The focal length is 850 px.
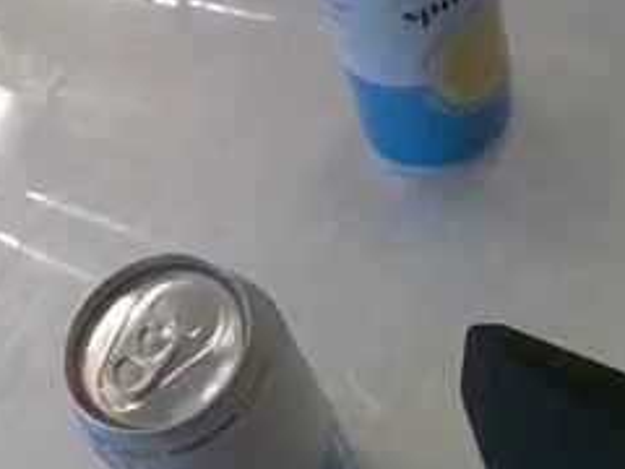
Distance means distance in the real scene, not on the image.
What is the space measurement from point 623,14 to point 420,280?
0.163 metres

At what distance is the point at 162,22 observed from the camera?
50.2 centimetres

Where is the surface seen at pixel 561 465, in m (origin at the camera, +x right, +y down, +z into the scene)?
(0.025, 0.023, 0.092)

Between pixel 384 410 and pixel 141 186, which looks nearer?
pixel 384 410

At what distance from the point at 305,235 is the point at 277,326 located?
160mm

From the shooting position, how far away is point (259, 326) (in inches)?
8.74

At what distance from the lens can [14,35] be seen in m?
0.538

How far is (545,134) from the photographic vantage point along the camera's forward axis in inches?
15.20

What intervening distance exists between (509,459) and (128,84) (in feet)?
1.351

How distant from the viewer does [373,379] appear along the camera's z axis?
339 mm

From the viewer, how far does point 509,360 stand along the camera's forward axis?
0.101m

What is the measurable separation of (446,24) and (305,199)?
0.113 meters

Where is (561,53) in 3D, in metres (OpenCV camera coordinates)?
(0.111, -0.083, 0.409)

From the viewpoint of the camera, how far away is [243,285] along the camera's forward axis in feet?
0.751

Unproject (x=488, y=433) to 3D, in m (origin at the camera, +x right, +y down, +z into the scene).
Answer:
(0.020, 0.024, 0.107)

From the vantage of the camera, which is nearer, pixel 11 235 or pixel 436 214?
pixel 436 214

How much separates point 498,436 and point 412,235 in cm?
27.1

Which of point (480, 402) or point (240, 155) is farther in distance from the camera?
point (240, 155)

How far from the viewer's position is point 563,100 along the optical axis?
15.55 inches

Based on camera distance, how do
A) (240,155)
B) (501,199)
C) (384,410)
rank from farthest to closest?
(240,155) → (501,199) → (384,410)

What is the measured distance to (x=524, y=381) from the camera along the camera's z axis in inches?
3.85

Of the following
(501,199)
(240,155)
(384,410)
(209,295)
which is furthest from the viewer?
(240,155)

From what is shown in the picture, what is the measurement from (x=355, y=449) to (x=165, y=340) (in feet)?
0.414
